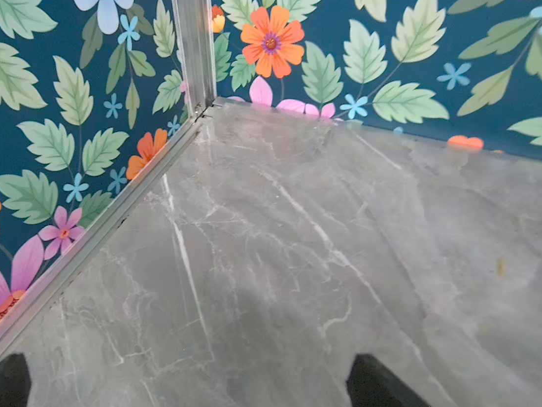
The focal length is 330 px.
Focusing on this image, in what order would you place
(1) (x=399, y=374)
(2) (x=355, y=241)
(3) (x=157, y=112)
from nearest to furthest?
(1) (x=399, y=374)
(2) (x=355, y=241)
(3) (x=157, y=112)

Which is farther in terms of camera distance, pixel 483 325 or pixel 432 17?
pixel 432 17

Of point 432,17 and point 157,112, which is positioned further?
point 157,112

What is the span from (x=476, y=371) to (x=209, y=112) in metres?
0.395

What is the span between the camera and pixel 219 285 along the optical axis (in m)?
0.285

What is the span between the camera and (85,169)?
1.151 feet

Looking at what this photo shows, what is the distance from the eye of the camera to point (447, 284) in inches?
11.99

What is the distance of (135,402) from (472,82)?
434mm

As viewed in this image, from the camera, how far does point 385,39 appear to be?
0.406m

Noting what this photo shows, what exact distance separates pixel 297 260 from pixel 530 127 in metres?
0.294

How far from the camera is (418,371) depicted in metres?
0.258

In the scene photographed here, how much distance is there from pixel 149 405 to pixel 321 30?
0.407m

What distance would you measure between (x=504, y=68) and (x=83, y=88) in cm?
43.6

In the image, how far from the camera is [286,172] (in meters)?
0.383

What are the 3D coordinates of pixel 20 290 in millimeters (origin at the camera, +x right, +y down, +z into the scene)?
(-267, 88, 308)

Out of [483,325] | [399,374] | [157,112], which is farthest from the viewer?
[157,112]

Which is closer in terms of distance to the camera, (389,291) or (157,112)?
(389,291)

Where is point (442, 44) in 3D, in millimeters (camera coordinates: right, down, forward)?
(172, -158, 394)

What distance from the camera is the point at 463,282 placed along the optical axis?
30.7cm

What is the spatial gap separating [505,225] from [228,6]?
1.237 ft

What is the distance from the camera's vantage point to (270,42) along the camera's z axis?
446mm

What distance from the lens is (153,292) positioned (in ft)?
0.905

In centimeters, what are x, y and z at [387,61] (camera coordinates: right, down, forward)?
(12.7, -15.5, 42.0)
